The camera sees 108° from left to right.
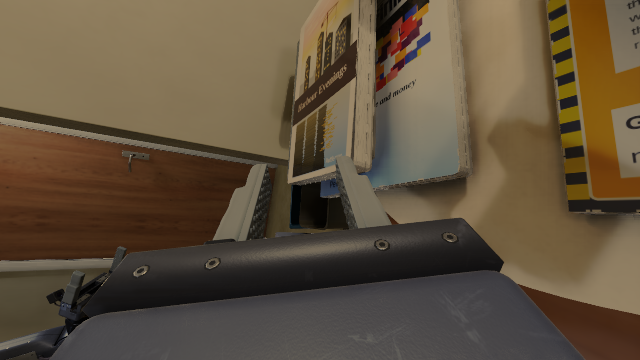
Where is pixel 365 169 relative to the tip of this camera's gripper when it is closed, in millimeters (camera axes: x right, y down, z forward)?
(55, -5, 61)

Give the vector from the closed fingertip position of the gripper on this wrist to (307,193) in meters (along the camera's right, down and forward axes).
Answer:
(-0.032, 0.052, 0.660)

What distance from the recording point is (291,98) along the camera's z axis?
56.0cm

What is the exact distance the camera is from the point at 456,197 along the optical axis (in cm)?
20.8

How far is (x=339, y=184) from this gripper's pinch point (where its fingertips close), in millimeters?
31

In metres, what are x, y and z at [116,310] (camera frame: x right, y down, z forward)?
(-0.052, 0.033, 0.061)

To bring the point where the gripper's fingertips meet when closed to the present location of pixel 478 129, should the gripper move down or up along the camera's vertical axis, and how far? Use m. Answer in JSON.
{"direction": "up", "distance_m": 0.038}

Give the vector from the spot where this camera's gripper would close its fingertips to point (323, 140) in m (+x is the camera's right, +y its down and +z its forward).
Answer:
(0.016, -0.040, 0.103)

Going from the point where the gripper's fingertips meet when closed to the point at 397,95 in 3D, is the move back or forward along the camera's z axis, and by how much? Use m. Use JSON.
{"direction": "forward", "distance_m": 0.079}

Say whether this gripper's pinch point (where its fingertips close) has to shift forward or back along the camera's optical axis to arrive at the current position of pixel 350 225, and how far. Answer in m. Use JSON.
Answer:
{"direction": "back", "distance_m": 0.047}

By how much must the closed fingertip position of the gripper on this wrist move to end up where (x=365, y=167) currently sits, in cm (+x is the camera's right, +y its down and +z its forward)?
(5.5, -0.7, 6.0)

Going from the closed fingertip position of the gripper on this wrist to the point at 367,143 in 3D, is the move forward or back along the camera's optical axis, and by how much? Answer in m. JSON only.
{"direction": "forward", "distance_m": 0.063}

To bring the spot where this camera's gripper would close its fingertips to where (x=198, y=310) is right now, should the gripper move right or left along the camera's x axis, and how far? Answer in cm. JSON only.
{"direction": "left", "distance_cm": 1.7}

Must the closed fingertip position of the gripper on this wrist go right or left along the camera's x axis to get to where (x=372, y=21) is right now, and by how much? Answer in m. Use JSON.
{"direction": "right", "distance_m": 0.067}

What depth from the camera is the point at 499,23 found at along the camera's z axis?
19.6 cm

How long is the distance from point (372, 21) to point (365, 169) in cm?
15.8

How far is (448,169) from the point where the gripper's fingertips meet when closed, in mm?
114

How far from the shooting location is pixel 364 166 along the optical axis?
0.223m
